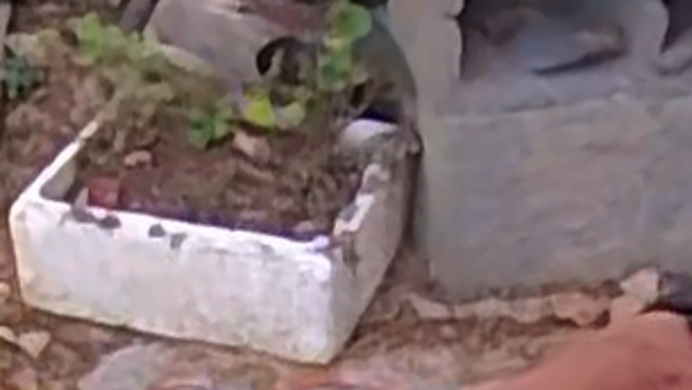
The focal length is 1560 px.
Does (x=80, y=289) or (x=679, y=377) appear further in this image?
(x=80, y=289)

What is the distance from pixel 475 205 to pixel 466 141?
6.8 centimetres

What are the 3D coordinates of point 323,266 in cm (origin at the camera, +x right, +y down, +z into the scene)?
(-1.9, 6.0, 130.3)

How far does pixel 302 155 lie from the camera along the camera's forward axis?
144.5 cm

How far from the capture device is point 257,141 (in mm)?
1449

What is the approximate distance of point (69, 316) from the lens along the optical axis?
4.604 ft

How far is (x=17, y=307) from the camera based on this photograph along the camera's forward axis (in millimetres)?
1421

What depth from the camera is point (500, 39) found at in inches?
54.90

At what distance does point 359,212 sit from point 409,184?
0.302 ft

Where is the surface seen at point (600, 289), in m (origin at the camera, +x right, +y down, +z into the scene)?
(0.235, 0.089, 1.487)

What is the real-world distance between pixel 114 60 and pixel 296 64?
18.8 cm

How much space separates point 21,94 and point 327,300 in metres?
0.58

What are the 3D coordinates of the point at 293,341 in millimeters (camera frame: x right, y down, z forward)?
(-45, 128, 1359)

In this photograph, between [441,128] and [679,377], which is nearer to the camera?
[679,377]

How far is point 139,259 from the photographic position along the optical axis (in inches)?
52.83

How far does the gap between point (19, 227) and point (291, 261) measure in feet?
0.84

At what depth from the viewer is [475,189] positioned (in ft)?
4.60

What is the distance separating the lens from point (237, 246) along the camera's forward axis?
4.311 feet

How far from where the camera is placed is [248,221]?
136.1 centimetres

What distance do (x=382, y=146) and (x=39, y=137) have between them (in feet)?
1.41
